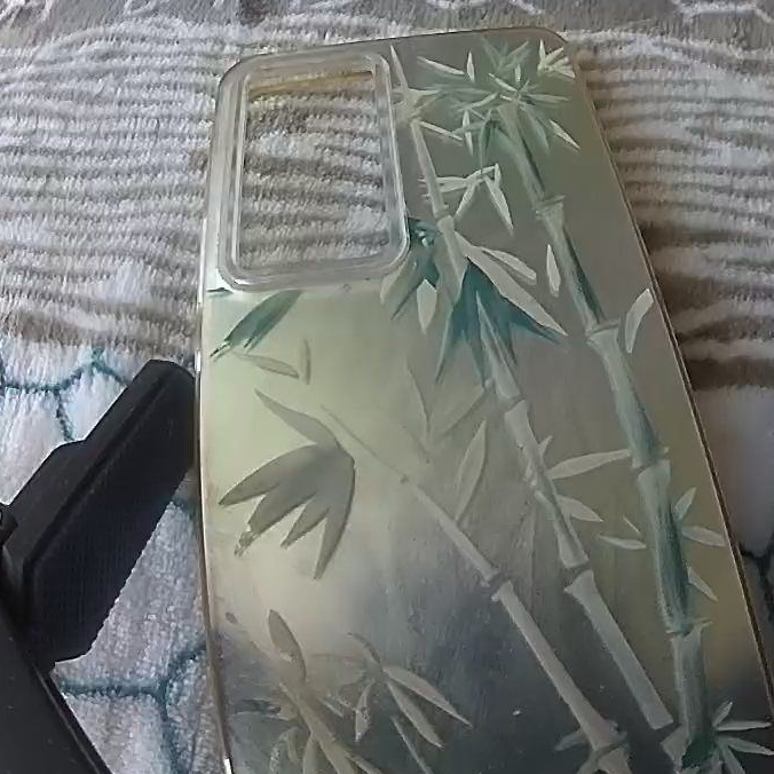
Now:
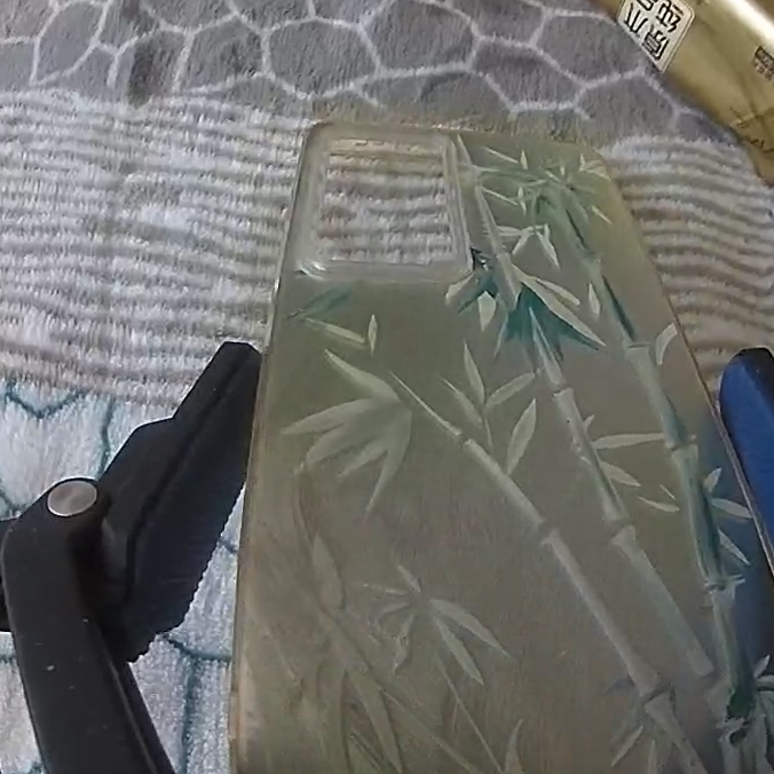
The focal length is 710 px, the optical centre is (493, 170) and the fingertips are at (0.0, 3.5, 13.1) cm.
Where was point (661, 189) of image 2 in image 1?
out of view
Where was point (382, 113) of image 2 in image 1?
[540, 19]
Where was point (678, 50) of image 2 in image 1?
out of view
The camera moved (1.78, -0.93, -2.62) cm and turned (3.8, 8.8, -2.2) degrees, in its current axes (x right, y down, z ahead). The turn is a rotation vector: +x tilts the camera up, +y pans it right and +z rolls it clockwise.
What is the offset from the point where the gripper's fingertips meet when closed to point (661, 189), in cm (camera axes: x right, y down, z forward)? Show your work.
In image 1: out of view, so can't triangulate
Depth by eye ~ 19.4 cm
Right of the camera = (x - centre x) * depth / focal length = (661 - 493) * 19.4 / 710 = 4.6 cm
Down from the camera = (y - centre y) * depth / focal length = (189 - 170) * 19.4 / 710 = 0.5 cm
Offset = (right, down, depth) - fingertips = (4.6, 0.5, 19.4) - (0.0, 3.5, 13.1) = (4.6, -3.0, 6.3) cm
Is that point where the fingertips would close? no
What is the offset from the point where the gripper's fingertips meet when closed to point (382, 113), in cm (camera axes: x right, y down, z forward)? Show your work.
In image 1: (540, 19)
Lens distortion: small
With the camera's turn undone = (540, 19) rotated by (-3.8, -8.8, 2.2) degrees = (436, 67)
Disparity in x = 436 - 382 = 54 px
Pixels from centre = 436 - 493 = -57 px
Depth = (focal length * move right - pixels from centre * move ahead) / disparity = (710 * 1.78 - (-57) * (-2.62)) / 54 = (1263.8 - 149.34) / 54 = 1114.46 / 54 = 20.6 cm
Right of the camera = (x - centre x) * depth / focal length = (382 - 493) * 20.6 / 710 = -3.2 cm
Down from the camera = (y - centre y) * depth / focal length = (113 - 170) * 20.6 / 710 = -1.7 cm
Offset = (right, down, depth) - fingertips = (-3.2, -1.7, 20.6) - (0.0, 3.5, 13.1) = (-3.2, -5.2, 7.5) cm
Is that point where the fingertips would close? no
